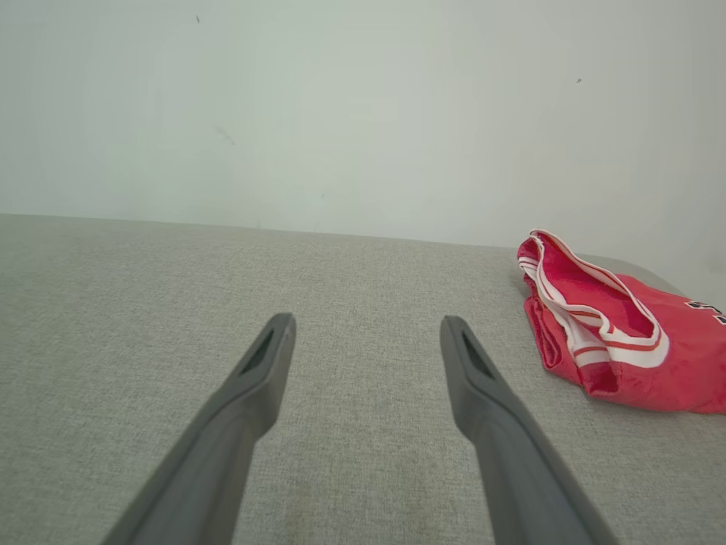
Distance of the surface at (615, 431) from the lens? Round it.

8 in.

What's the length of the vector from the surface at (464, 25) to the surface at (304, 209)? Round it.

15 in.

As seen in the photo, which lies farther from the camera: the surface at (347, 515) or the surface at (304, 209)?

The surface at (304, 209).

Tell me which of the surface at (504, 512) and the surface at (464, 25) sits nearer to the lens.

The surface at (504, 512).

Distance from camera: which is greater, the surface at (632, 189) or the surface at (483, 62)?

The surface at (632, 189).

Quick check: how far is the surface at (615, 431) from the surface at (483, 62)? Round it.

20 in.

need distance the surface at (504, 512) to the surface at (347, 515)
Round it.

5 in.

